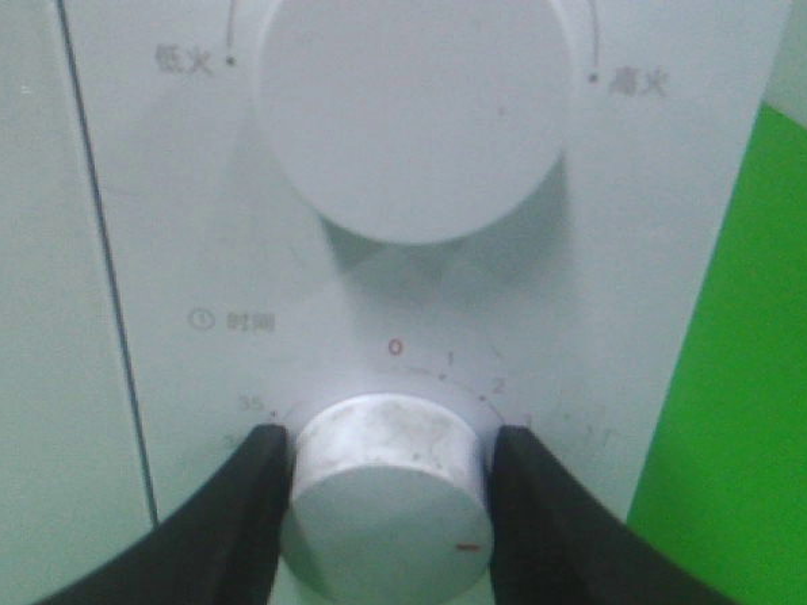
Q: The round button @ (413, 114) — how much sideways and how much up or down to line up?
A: Move the gripper 0.2 centimeters to the right and 6.4 centimeters up.
